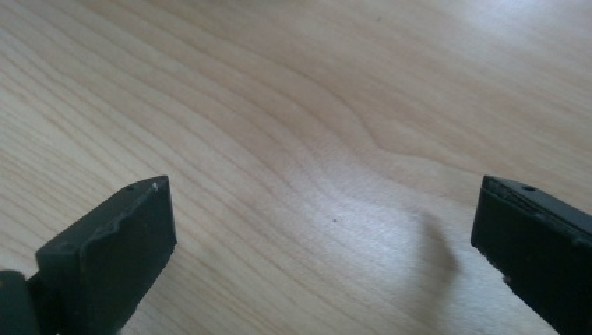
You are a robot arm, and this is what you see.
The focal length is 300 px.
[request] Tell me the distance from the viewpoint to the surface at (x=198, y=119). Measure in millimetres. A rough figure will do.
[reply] Looks like 127 millimetres.
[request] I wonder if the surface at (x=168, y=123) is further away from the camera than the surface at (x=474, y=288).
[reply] Yes
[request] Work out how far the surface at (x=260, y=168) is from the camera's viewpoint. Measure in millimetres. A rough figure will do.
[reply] Roughly 118 millimetres.
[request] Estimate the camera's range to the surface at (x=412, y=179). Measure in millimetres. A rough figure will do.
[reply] Around 115 millimetres.
